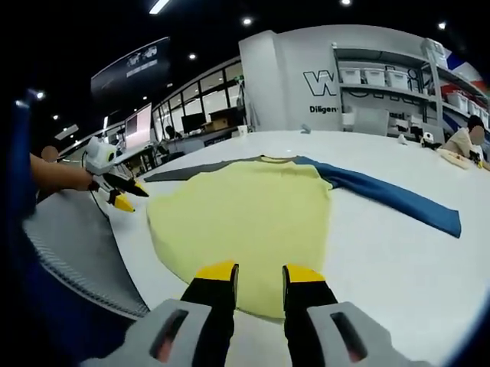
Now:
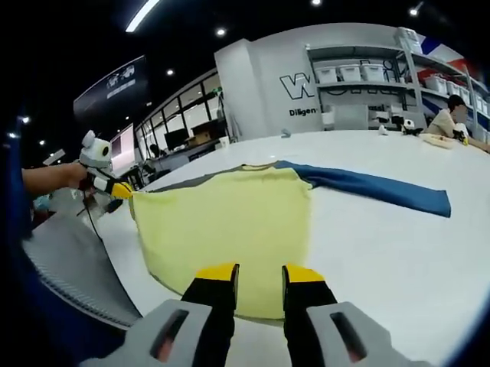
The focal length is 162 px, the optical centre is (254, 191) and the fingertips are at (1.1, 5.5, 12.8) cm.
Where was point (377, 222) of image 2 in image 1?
[392, 231]
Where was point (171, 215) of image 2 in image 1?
[184, 200]
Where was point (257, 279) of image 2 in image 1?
[262, 275]
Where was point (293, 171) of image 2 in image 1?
[314, 169]
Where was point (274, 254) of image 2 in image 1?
[288, 252]
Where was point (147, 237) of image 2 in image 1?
[156, 221]
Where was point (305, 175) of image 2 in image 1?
[325, 174]
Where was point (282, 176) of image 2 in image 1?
[302, 172]
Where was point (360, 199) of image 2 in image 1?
[379, 206]
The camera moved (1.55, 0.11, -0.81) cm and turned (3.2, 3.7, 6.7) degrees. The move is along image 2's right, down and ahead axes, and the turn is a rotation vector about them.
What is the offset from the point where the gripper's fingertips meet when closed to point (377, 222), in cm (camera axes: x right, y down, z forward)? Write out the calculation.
In image 1: (392, 231)
Lens distortion: too large to triangulate
Depth ~ 17.2 cm
Right of the camera ~ 16.7 cm
Down from the camera ~ 4.1 cm
Offset = (right, down, depth) - fingertips = (16.7, 4.1, 17.2) - (1.1, 5.5, 12.8) = (15.6, -1.4, 4.4) cm
Between the fingers? no
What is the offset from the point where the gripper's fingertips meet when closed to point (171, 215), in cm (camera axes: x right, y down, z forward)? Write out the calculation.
In image 1: (184, 200)
Lens distortion: small
Without the rotation = (184, 200) rotated by (-3.2, -3.7, -6.7) degrees = (173, 219)
Shift in y = 219 - 215 = 4 px, too small to triangulate
Depth ~ 31.7 cm
Right of the camera ~ -18.0 cm
Down from the camera ~ 5.3 cm
Offset = (right, down, depth) - fingertips = (-18.0, 5.3, 31.7) - (1.1, 5.5, 12.8) = (-19.1, -0.2, 18.9) cm
Between the fingers? no
